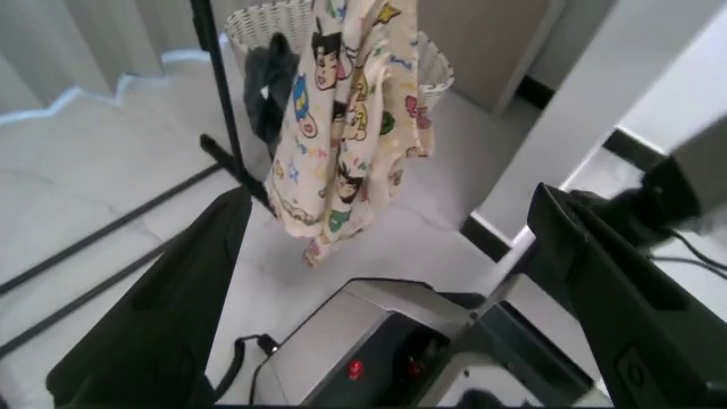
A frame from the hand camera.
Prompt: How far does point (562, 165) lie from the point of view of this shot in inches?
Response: Around 29.7 inches

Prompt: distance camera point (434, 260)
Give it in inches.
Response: Around 41.8 inches

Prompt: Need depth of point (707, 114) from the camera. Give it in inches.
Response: Around 46.1 inches

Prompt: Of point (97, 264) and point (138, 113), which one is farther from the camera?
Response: Point (138, 113)

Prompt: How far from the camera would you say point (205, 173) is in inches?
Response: Around 43.4 inches

